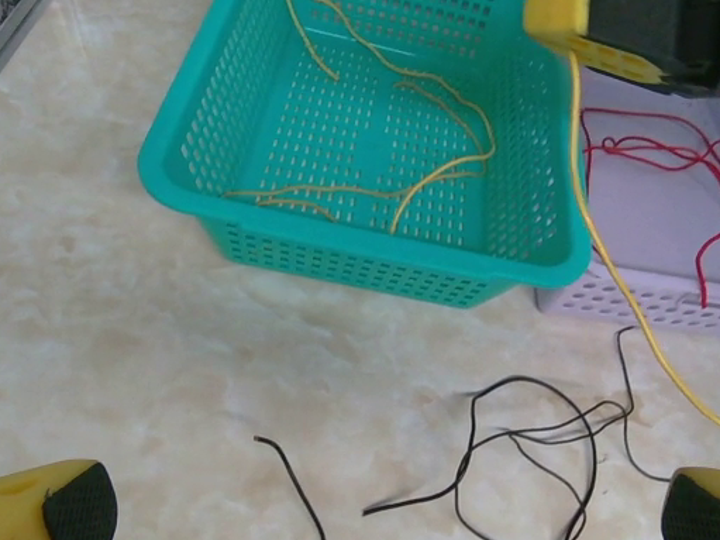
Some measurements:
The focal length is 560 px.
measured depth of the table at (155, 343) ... 36.0 centimeters.
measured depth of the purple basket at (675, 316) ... 40.0 centimeters.
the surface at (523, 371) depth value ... 39.1 centimeters.
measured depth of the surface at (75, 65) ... 48.0 centimeters.
